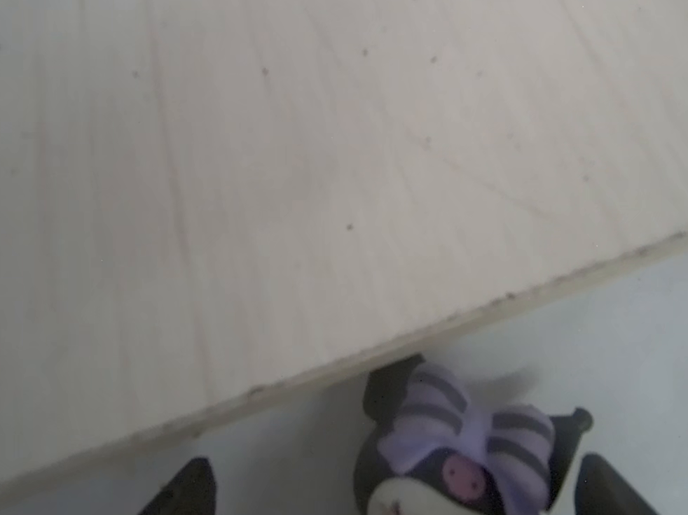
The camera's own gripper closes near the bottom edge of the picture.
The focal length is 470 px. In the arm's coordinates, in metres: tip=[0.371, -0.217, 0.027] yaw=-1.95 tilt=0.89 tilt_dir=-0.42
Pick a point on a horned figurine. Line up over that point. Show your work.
Horned figurine: at (448, 506)
Spot straight below the gripper: (393, 488)
Error right in the picture ~ 0.008 m
Error up in the picture ~ -0.002 m
Picture right, in the arm's axes = (cos(yaw), sin(yaw)) = (cos(-1.95), sin(-1.95)) = (-0.370, -0.929)
Picture up, in the arm's axes = (-sin(yaw), cos(yaw)) = (0.929, -0.370)
Move = error right * picture right + error up * picture up = 0.008 * (-0.370, -0.929) + (-0.002) * (0.929, -0.370) = (-0.005, -0.007) m
Target = tip + move = (0.371, -0.217) + (-0.005, -0.007) = (0.366, -0.224) m
Distance to move = sqrt((-0.005)**2 + (-0.007)**2) = 0.009 m
Already lined up (within 0.02 m)? 0.009 < 0.02, so yes
